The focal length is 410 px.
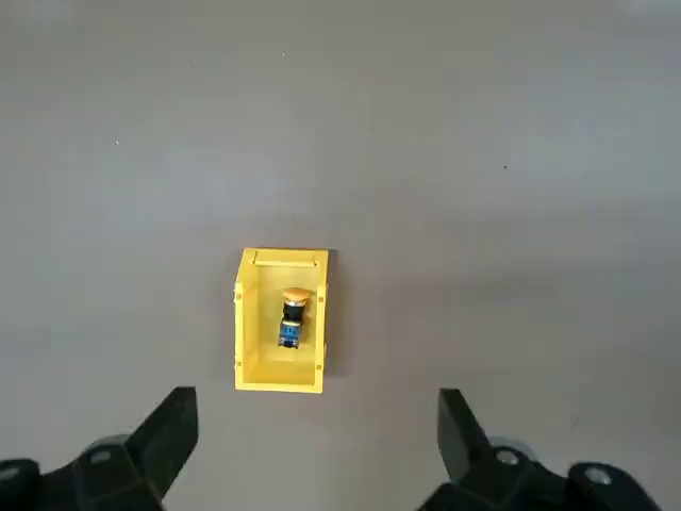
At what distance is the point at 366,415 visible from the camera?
0.619m

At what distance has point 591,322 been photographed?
59.2cm

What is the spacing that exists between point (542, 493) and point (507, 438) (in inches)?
23.89

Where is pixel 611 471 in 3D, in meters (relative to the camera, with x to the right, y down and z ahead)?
(0.058, 0.046, 0.089)

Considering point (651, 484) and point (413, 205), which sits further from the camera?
point (651, 484)

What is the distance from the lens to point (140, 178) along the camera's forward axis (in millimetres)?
571

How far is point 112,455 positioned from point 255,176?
503mm

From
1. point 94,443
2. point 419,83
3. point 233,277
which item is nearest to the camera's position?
point 419,83

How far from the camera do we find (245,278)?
53.2cm

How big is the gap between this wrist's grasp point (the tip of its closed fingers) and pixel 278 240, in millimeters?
440

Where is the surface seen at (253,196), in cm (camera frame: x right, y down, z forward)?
(-12.3, -9.0, 57.3)

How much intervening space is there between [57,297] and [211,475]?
0.353 metres

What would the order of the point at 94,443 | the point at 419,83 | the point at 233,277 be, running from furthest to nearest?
1. the point at 94,443
2. the point at 233,277
3. the point at 419,83

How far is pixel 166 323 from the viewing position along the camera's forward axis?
1.975 feet

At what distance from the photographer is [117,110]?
1.831 ft

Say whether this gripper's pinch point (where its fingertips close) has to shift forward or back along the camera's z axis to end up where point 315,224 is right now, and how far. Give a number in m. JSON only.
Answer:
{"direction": "forward", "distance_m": 0.421}

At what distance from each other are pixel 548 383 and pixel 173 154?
630 millimetres

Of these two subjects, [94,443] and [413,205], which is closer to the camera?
[413,205]

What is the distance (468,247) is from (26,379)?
0.685 meters

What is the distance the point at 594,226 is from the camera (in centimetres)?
57.2

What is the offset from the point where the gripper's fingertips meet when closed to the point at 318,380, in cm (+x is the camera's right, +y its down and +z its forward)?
(-2.3, 10.7, 38.9)

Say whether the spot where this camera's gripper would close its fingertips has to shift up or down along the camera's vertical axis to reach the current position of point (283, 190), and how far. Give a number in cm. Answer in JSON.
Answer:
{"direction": "up", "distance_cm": 14.9}

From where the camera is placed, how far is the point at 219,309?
0.598 m

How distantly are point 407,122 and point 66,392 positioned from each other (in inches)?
25.14

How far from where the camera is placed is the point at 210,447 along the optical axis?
63.1cm

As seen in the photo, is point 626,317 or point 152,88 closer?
point 152,88

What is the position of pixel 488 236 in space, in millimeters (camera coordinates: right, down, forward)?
(205, -34, 576)
